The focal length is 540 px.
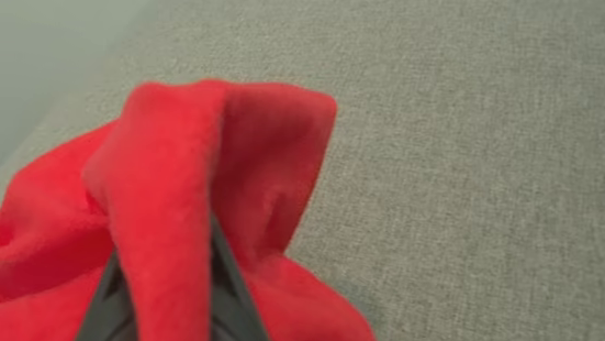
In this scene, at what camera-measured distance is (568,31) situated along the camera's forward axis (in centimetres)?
26.5

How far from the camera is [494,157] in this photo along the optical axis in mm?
217

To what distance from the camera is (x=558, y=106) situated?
0.23m

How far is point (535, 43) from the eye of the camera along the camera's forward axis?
10.25 inches

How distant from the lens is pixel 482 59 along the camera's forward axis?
25.7 cm

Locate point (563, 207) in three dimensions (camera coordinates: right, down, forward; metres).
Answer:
(0.083, 0.012, 0.200)

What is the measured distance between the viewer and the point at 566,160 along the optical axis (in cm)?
21.4

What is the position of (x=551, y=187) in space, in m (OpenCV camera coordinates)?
(0.081, 0.006, 0.206)

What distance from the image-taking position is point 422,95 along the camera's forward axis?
24.7cm

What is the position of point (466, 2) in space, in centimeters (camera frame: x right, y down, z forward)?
(7.6, -8.1, 28.9)

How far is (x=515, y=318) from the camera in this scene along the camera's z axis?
0.17 m

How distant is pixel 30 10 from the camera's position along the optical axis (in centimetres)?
67.6
